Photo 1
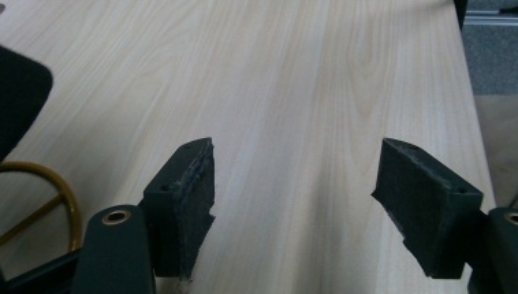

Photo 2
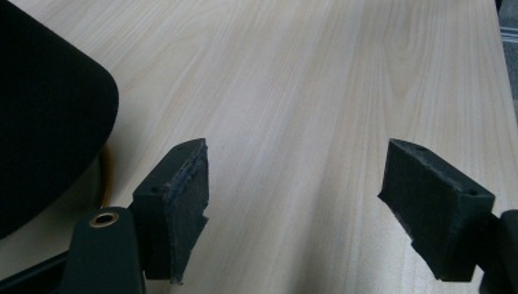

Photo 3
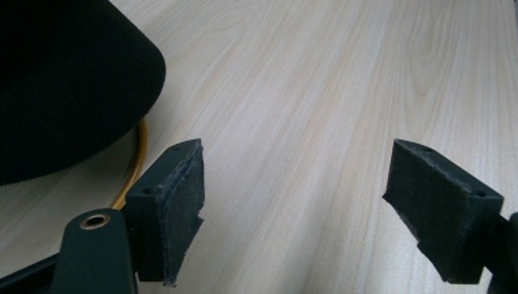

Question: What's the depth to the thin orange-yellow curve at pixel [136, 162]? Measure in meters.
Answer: Around 0.190 meters

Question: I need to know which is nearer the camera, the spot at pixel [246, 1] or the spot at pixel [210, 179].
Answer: The spot at pixel [210, 179]

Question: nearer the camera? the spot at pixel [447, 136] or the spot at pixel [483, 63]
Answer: The spot at pixel [447, 136]

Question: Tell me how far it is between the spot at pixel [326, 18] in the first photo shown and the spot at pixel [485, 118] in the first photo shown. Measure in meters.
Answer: Around 0.183 meters

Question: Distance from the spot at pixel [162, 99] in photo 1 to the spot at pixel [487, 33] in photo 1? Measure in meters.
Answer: Around 1.411 meters

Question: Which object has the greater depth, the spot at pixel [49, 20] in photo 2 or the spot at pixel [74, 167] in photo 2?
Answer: The spot at pixel [49, 20] in photo 2

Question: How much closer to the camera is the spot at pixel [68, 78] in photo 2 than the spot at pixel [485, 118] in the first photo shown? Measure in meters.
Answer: 0.144 meters

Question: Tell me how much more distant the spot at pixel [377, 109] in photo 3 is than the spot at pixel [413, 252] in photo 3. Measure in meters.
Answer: Around 0.056 meters

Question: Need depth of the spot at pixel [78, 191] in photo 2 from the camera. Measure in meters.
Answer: Around 0.185 meters

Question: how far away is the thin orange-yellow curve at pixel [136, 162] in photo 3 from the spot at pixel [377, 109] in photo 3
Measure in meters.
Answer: Around 0.165 meters

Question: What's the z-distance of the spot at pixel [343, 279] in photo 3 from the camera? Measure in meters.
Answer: Around 0.143 meters

